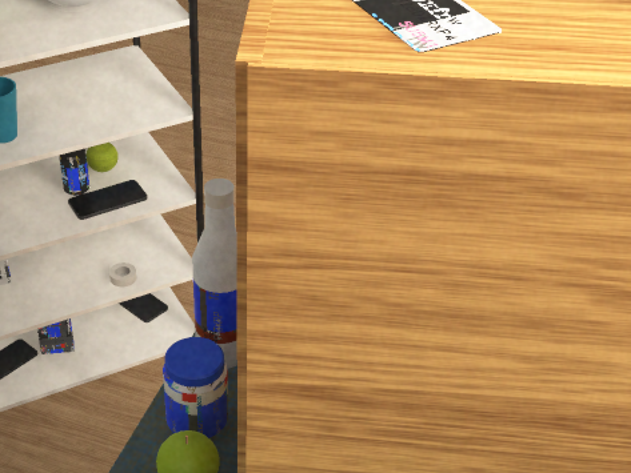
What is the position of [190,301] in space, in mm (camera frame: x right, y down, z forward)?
(-297, 155, 2448)

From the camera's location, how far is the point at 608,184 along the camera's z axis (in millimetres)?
566

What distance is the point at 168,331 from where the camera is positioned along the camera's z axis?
92.56 inches

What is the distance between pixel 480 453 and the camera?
2.319ft

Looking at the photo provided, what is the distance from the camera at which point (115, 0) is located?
188.7cm

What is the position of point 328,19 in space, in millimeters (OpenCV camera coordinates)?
(7, -119, 575)

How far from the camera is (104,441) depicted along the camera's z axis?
6.899 ft

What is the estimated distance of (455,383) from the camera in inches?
26.23

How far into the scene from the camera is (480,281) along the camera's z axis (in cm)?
61.3

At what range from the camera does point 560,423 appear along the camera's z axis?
683mm

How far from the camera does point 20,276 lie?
2.177 metres
